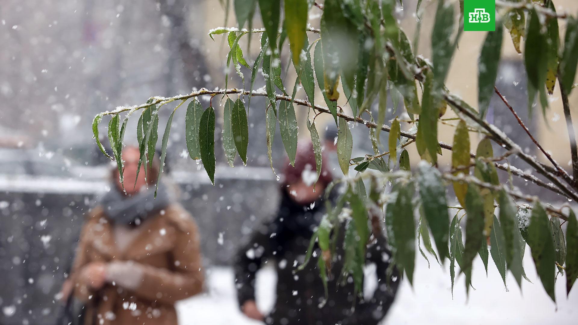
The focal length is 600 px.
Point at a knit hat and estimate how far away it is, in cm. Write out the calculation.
Pixel: (306, 166)
Edges: (285, 163), (330, 172)
Span in the image = sqrt((330 - 285)^2 + (172 - 163)^2) = 46 px
Physical span ≈ 21.7 cm
Depth = focal length * physical span / span in the image = 600 * 21.7 / 46 = 283.0 cm
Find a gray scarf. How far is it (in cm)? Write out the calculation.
Pixel: (133, 204)
Edges: (103, 208), (170, 199)
Span in the image = sqrt((170 - 103)^2 + (208 - 199)^2) = 68 px
Physical span ≈ 30.5 cm
Depth = focal length * physical span / span in the image = 600 * 30.5 / 68 = 269.1 cm
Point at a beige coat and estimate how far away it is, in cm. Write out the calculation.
Pixel: (153, 264)
Edges: (80, 299), (198, 240)
Span in the image = sqrt((198 - 80)^2 + (299 - 240)^2) = 132 px
Physical span ≈ 56.6 cm
Depth = focal length * physical span / span in the image = 600 * 56.6 / 132 = 257.3 cm
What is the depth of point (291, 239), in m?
2.803
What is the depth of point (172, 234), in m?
2.581
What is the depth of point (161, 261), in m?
2.587
